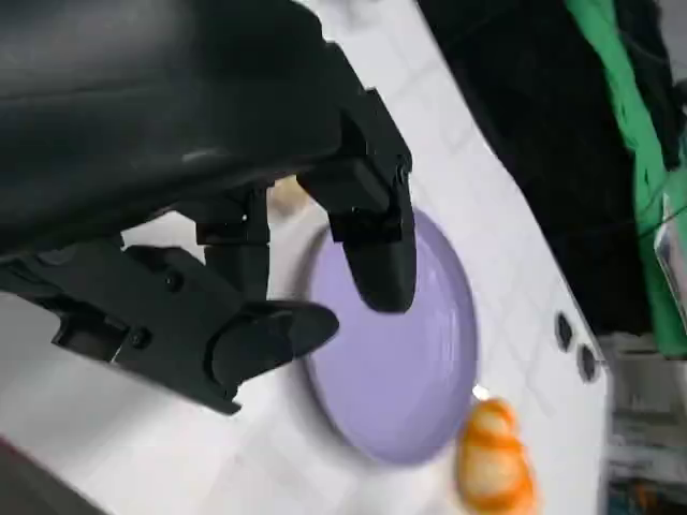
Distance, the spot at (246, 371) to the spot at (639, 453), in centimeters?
211.8 cm
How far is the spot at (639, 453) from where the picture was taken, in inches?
66.1 in
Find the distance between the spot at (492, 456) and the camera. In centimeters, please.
35.3 cm
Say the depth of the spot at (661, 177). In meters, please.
0.836 m
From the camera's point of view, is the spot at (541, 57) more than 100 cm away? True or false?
false
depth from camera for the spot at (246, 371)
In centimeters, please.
9.9 cm
